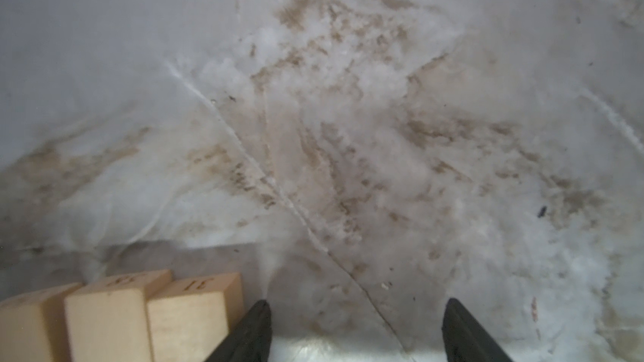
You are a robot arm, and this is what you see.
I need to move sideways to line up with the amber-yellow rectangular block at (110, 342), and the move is 7.8 cm left.
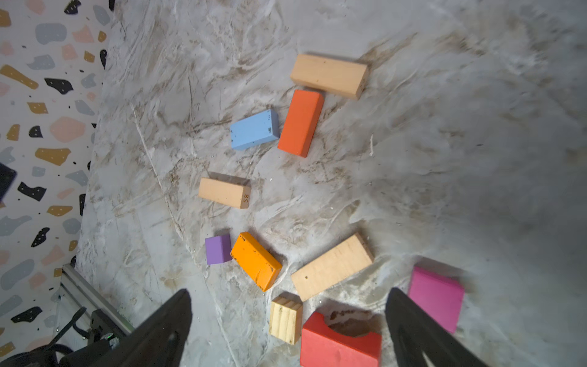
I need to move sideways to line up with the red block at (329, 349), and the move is 3.3 cm right.
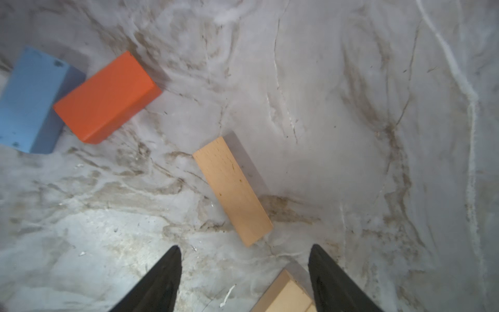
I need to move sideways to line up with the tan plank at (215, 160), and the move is 2.0 cm left.
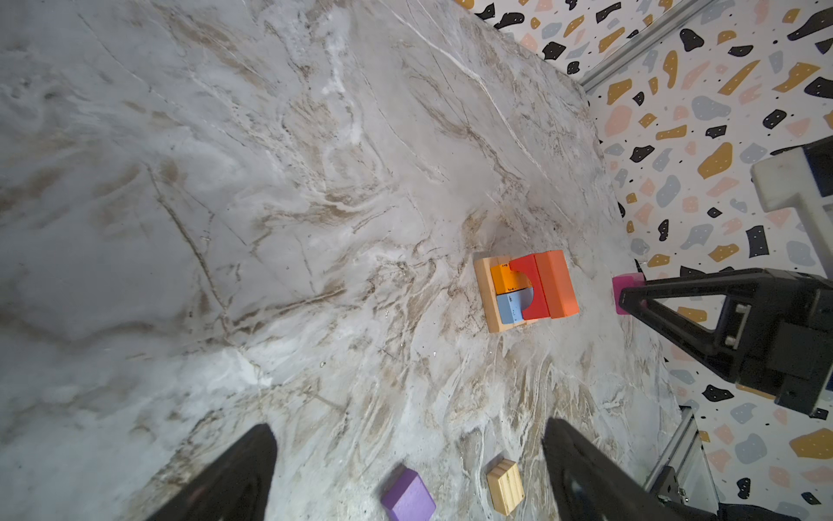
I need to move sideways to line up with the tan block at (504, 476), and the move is 8.6 cm right.
